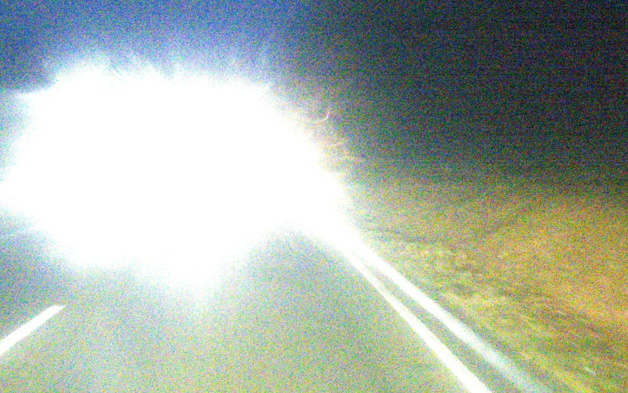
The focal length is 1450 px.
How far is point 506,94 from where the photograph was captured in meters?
37.8

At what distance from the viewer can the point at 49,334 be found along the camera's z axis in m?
12.8

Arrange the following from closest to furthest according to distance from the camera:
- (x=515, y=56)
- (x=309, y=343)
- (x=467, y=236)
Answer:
(x=309, y=343), (x=467, y=236), (x=515, y=56)

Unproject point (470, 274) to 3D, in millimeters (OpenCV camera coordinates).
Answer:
(1880, 930, 17551)

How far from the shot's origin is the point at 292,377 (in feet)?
33.5

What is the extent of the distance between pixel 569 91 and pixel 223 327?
60.9 ft

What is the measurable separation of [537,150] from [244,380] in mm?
25405

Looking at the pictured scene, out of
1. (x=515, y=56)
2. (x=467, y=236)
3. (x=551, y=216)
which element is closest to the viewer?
(x=551, y=216)

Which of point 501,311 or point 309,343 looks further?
point 501,311

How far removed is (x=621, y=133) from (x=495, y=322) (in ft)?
38.2

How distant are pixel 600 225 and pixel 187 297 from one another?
5686 mm

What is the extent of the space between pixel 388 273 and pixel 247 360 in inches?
359

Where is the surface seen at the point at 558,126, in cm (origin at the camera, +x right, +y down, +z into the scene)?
(535, -153, 3185)

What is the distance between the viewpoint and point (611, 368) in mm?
9916

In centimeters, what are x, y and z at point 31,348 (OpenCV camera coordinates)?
(-227, 121, 1166)

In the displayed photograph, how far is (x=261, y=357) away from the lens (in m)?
11.1

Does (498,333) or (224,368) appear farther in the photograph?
(498,333)

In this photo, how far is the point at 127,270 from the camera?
19.2 metres

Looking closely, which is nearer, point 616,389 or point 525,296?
point 616,389

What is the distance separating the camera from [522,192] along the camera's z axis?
28567mm

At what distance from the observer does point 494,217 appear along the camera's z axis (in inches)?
1062

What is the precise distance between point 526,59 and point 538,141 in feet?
10.8

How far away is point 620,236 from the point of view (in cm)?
1708
